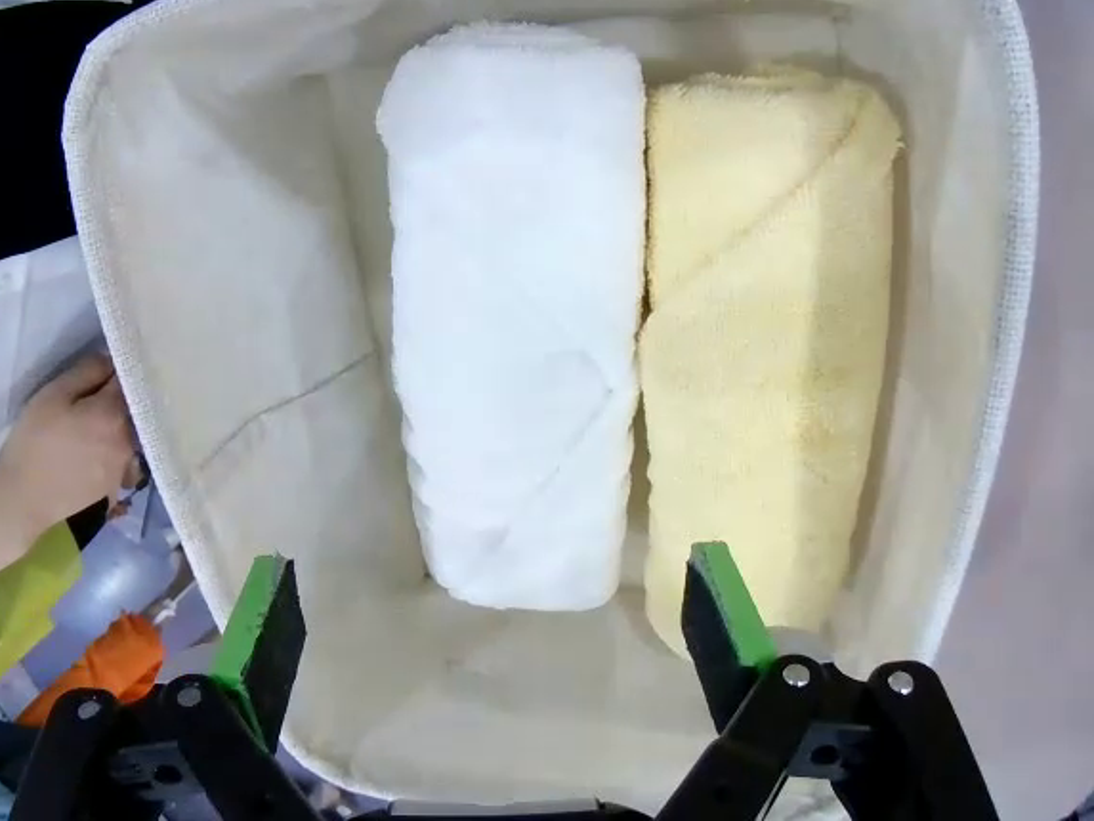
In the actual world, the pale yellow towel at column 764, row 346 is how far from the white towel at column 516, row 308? 75mm
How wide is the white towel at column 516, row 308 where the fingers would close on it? 79mm
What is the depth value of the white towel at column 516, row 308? 206mm
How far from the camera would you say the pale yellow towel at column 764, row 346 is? 192mm
